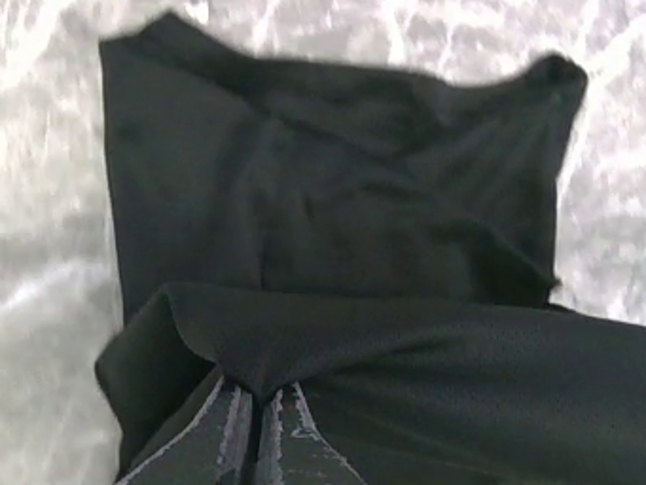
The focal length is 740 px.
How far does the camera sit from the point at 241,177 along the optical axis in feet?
1.01

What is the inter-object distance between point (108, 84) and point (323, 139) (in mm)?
93

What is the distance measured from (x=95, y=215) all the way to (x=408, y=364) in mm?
162

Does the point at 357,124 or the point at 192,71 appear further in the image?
the point at 357,124

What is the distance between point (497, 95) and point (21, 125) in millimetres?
220

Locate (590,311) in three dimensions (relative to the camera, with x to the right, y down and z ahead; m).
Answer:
(0.148, 0.039, 0.415)

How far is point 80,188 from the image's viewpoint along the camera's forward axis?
0.28 meters

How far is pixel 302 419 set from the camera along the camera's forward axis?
0.366 feet

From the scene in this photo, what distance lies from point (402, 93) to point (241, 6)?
0.272ft

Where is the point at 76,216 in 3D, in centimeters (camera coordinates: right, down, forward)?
(-9.4, -1.0, 28.1)

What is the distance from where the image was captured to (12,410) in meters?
0.28

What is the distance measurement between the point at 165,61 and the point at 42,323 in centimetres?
11.2

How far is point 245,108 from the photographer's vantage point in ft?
1.01

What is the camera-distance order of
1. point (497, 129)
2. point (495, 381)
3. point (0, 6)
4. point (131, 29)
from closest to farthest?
point (495, 381) < point (0, 6) < point (131, 29) < point (497, 129)

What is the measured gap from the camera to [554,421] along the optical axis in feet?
0.60

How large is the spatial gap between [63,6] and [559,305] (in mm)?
282

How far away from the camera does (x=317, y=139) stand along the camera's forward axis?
1.067 ft

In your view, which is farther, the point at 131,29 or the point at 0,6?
the point at 131,29

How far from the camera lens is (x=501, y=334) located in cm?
18.0

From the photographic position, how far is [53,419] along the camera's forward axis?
11.11 inches

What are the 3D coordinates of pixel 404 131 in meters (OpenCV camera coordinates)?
(0.037, -0.050, 0.344)

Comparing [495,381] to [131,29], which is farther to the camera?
[131,29]

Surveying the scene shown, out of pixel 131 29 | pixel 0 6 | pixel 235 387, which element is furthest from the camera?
pixel 131 29
